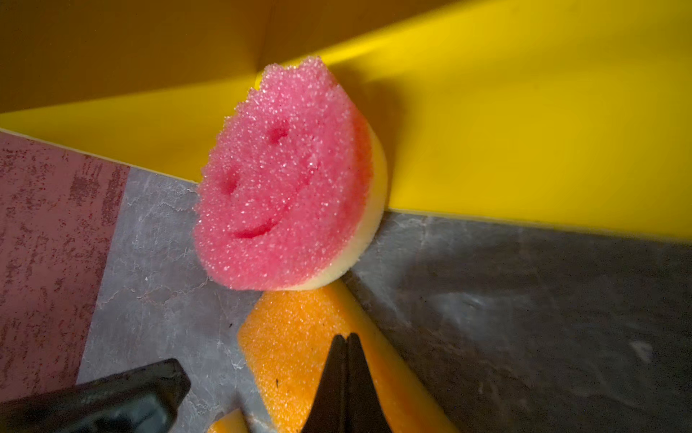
From the camera, how far is the spot at pixel (453, 156)?
Answer: 10.7 centimeters
Estimate the distance between the camera and the spot at pixel (114, 181).
Answer: 42.3 centimeters
Which of these is closer to the viewer: the spot at pixel (394, 63) or the spot at pixel (483, 222)?
Answer: the spot at pixel (483, 222)
distance the spot at pixel (453, 156) and the spot at pixel (394, 63)
Answer: 5.9 centimeters
How far from the camera would you say the spot at pixel (293, 149) is?
Answer: 10.7 centimeters
The spot at pixel (134, 352) from the spot at pixel (483, 222), distance?
Answer: 36.5 centimeters
From where this photo was taken, how far away is the spot at pixel (134, 352)?
Answer: 27.0 centimeters
So how far away from us is the spot at pixel (614, 379) in this picture?
Answer: 7.9 centimeters
